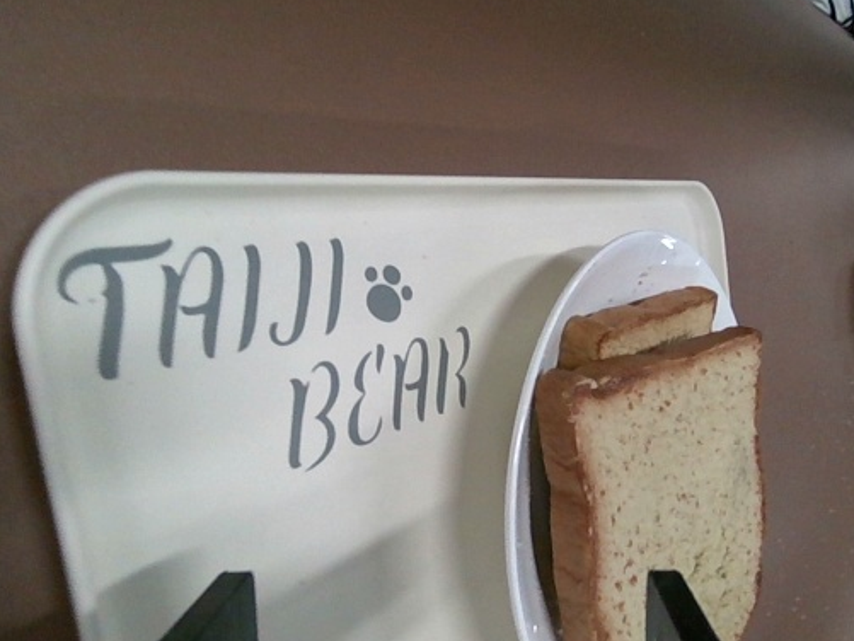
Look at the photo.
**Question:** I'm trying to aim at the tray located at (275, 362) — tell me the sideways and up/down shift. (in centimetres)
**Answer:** left by 5.2, up by 5.2

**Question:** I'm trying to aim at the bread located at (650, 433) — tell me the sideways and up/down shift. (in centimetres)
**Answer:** right by 6.8, up by 1.9

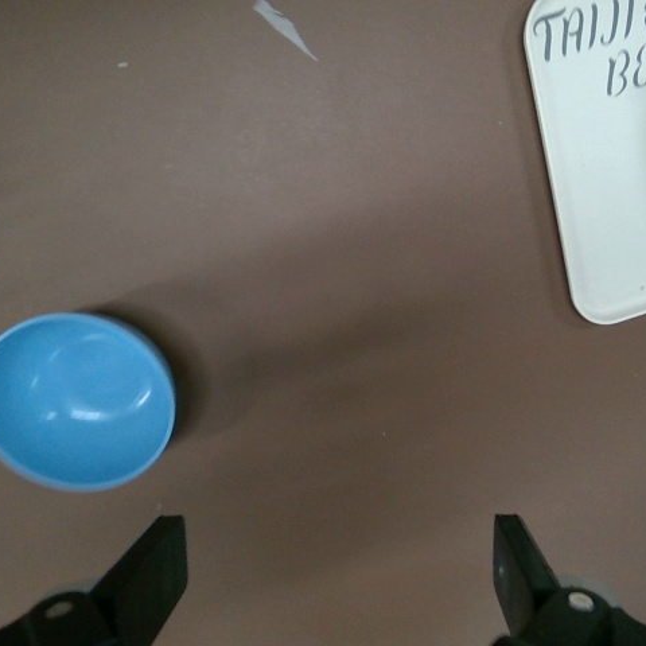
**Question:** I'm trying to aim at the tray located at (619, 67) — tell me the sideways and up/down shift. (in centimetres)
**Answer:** right by 19.9, up by 24.2

